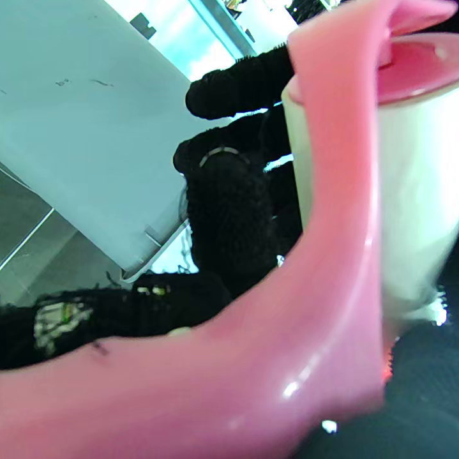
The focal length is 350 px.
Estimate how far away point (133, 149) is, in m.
0.30
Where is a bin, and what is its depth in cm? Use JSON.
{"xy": [58, 127], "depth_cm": 28.5}
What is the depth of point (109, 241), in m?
0.32
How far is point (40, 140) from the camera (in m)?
0.29
